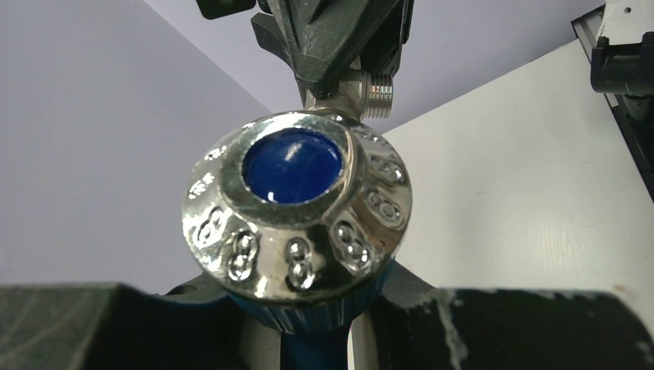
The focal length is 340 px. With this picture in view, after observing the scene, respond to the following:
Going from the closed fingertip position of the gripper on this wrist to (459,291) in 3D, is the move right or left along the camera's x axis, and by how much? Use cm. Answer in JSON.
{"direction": "right", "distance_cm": 1.8}

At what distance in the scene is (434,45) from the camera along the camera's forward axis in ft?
2.485

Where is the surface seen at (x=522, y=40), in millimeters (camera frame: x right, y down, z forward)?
(409, -317, 708)

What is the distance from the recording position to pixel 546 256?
0.467 metres

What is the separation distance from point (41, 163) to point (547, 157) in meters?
0.860

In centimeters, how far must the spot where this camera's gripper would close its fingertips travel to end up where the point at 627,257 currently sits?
45.2

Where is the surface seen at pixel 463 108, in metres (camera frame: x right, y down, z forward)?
(0.304, -0.185, 0.765)

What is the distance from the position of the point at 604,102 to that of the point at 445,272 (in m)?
0.376

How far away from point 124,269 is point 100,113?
0.314m

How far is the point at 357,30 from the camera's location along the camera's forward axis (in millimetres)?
140

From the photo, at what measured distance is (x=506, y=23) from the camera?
690mm

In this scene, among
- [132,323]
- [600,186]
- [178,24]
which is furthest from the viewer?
[178,24]

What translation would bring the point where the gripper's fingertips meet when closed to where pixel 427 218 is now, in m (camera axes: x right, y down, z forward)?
(0.194, 0.042, 0.509)

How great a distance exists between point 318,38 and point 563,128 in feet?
1.913

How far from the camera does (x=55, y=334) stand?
1.21 inches

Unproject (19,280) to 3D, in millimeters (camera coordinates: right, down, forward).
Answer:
(-474, 140, 503)

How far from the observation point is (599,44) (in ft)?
1.328

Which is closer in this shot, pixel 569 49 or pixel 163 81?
pixel 569 49

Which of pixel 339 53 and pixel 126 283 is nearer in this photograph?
pixel 339 53

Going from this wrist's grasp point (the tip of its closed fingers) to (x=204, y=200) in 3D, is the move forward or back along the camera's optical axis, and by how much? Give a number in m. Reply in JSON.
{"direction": "back", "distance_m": 0.086}

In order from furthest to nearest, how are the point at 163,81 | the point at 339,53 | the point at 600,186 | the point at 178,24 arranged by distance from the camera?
the point at 178,24, the point at 163,81, the point at 600,186, the point at 339,53

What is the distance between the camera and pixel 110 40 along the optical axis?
0.725 metres

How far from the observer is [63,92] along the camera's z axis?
627 mm

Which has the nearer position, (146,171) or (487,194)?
(487,194)

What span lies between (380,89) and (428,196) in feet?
1.818

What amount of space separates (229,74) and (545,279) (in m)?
0.881

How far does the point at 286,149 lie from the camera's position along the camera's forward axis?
6.8 centimetres
